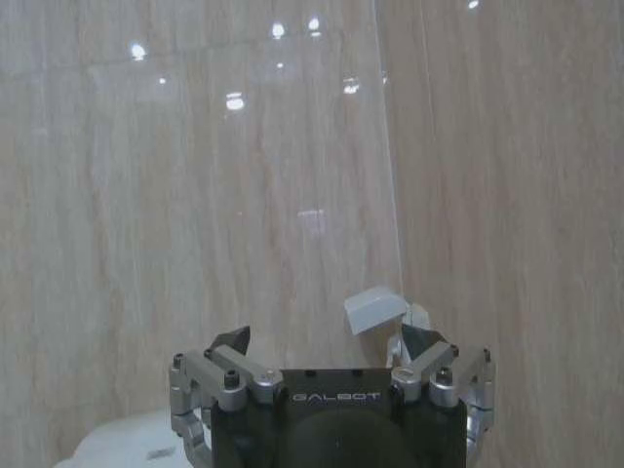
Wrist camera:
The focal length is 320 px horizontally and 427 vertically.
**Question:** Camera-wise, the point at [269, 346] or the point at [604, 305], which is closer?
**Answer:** The point at [604, 305].

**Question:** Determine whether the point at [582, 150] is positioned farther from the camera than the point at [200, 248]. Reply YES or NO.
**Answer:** NO.

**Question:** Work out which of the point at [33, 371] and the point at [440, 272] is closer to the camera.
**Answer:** The point at [440, 272].

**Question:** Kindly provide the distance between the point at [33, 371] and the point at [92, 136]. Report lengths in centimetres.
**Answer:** 42.8 cm.

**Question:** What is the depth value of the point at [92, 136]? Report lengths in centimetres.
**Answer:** 74.9 cm.

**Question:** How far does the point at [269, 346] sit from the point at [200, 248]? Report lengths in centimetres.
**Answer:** 23.4 cm.

